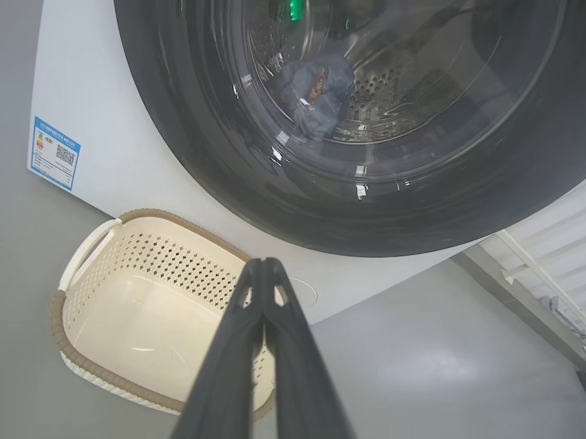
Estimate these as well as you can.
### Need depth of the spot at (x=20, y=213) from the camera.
approx. 15.7 in

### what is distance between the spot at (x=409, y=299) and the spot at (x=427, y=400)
approx. 11.5 in

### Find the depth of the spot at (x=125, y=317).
approx. 16.8 in

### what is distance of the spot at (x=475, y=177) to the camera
approx. 12.5 in

